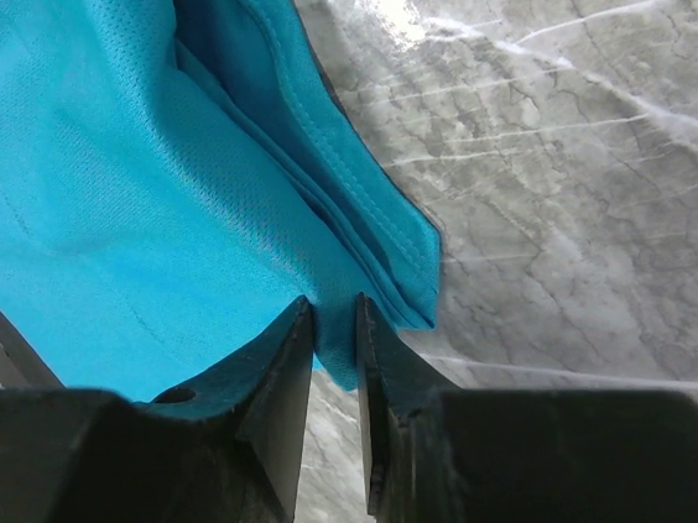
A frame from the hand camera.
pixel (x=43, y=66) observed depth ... 6.2 in.
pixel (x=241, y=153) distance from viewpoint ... 5.3 in.
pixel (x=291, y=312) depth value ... 5.2 in.
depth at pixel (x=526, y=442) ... 1.3 in.
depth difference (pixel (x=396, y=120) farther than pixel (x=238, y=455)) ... 3.0 in.
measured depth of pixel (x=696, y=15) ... 4.1 in.
